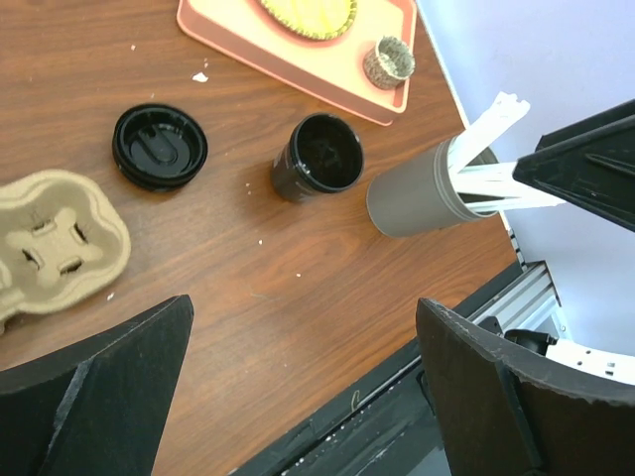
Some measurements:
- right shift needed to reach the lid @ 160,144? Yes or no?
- No.
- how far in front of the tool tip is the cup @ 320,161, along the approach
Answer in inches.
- 12.1 inches.
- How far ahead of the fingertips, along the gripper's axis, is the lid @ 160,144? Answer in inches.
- 10.5 inches.
